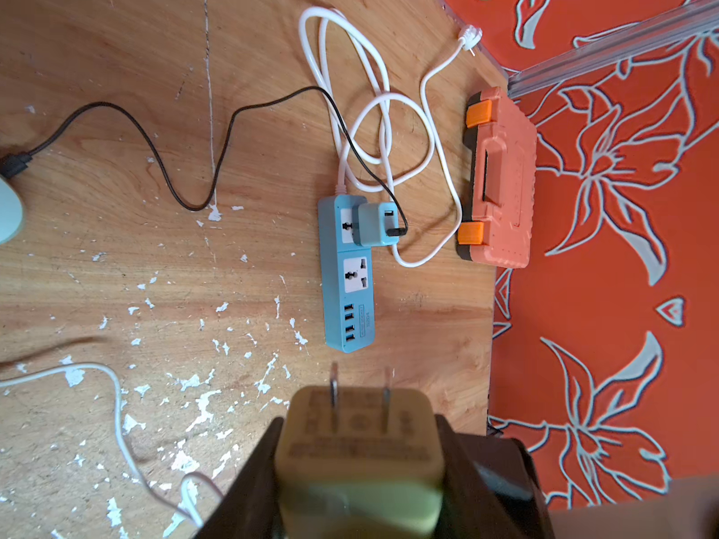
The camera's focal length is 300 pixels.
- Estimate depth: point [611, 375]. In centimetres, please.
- 54.7 centimetres.
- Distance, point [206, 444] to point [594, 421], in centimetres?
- 64.4 centimetres.
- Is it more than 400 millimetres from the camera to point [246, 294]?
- No.
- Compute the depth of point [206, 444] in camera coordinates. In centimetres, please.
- 26.5 centimetres.
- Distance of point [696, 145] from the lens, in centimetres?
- 48.4 centimetres.
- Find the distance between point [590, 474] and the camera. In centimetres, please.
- 56.2 centimetres.
